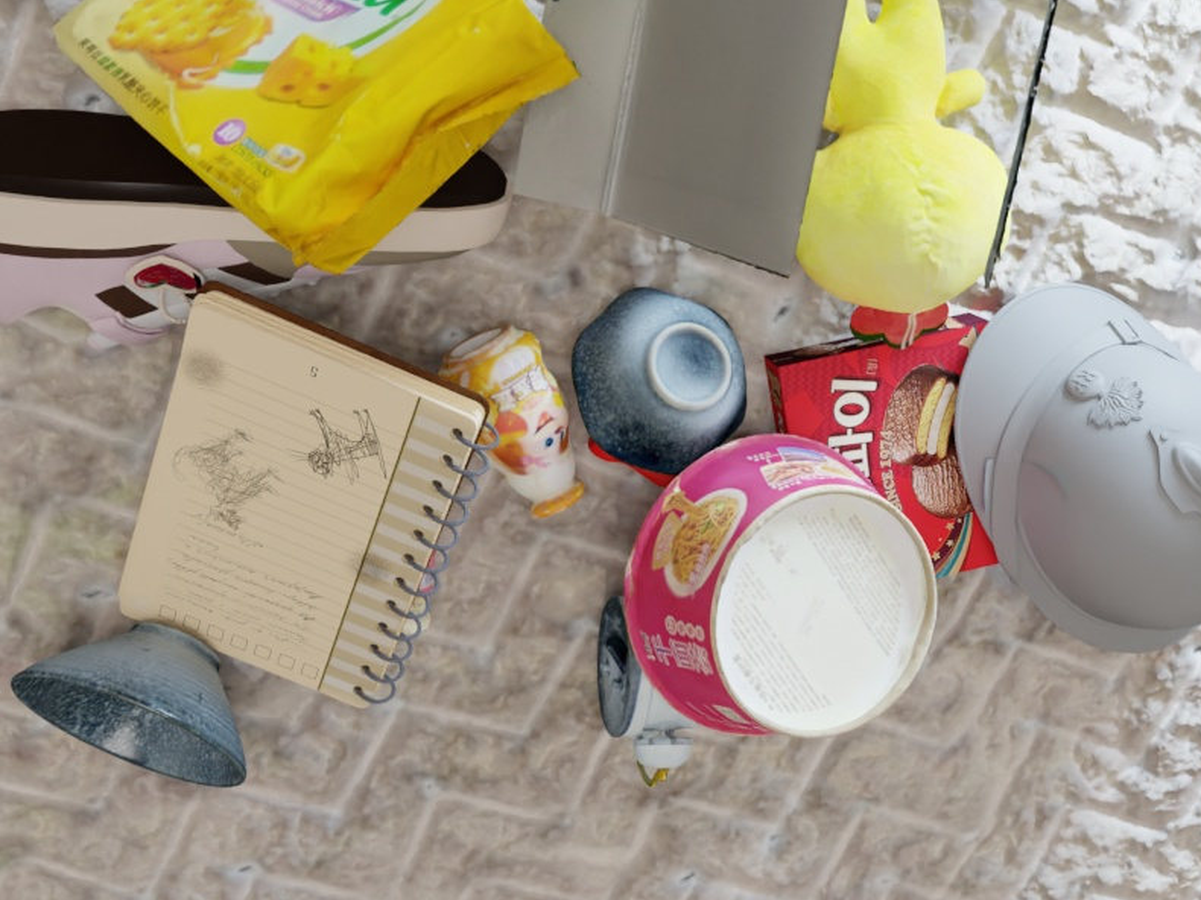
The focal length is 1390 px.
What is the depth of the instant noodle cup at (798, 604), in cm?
77.7
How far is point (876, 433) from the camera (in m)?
0.838
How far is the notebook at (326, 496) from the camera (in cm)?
75.1
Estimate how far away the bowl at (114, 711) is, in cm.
78.5
